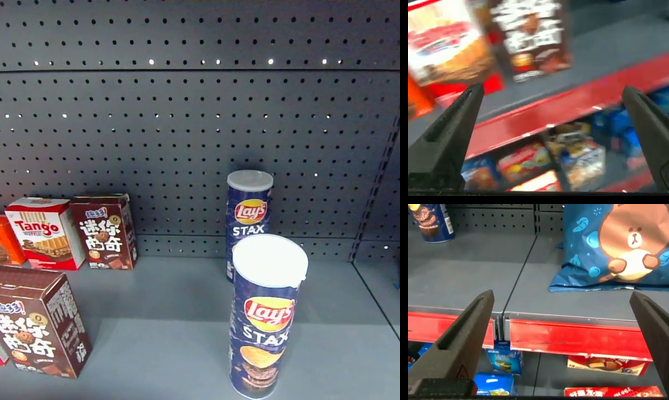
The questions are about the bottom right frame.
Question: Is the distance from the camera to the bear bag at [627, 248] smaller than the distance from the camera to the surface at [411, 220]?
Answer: yes

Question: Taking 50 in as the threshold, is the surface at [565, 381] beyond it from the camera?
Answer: no

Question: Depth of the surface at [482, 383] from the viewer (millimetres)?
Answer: 452

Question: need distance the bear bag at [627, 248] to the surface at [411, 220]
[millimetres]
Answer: 521

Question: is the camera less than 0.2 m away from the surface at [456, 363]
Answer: yes

